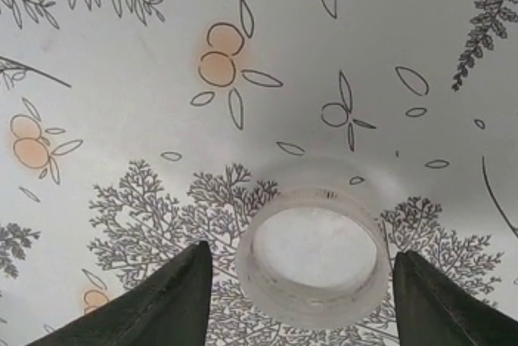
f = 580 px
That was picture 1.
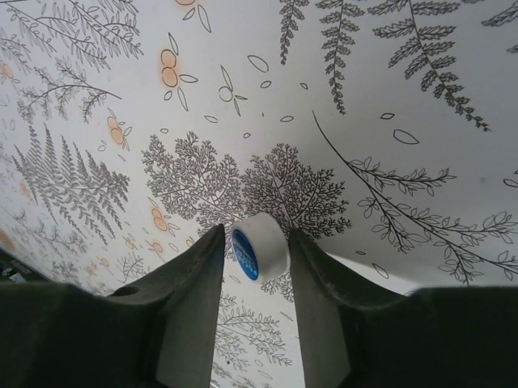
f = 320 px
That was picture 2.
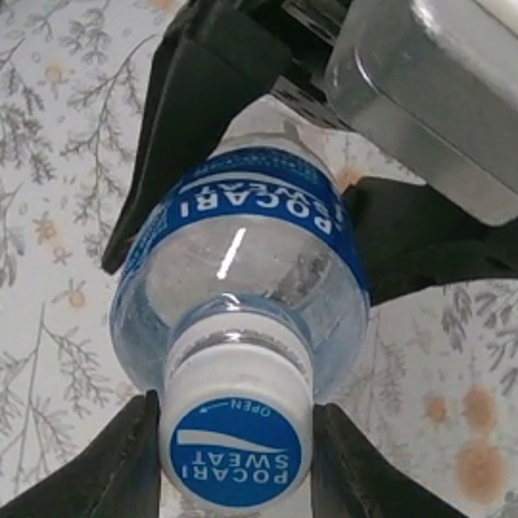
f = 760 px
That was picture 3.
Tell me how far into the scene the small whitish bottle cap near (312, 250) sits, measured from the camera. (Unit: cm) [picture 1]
Looks like 16.7 cm.
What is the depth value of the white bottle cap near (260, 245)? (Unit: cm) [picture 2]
13.8 cm, roughly.
